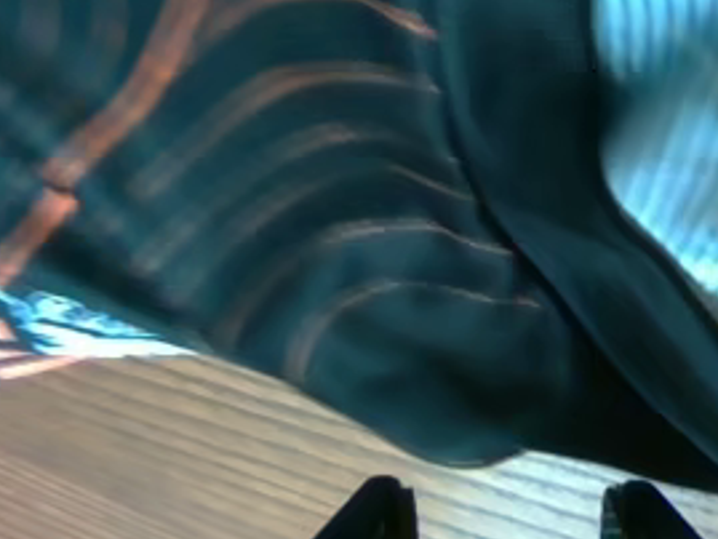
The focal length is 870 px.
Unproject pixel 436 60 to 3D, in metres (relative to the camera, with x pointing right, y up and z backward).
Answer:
(0.012, 0.032, -0.129)

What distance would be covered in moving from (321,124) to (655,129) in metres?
0.056

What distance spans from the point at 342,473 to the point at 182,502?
2.50 inches

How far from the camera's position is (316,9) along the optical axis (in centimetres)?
13.5

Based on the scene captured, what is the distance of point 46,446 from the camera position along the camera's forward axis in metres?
0.273

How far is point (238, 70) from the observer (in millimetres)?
148

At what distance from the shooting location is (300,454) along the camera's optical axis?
219 mm

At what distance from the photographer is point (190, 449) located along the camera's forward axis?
0.239 metres

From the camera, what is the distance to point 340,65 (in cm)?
13.8

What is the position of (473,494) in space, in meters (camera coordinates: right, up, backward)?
(0.026, -0.051, -0.197)

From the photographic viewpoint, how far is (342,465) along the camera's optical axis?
21.3 centimetres

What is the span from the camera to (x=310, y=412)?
20.6 cm

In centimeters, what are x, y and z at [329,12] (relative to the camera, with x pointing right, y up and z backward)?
(-0.4, 4.0, -13.4)

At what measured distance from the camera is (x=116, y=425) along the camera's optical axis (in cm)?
24.8

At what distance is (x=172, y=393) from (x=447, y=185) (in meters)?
0.114
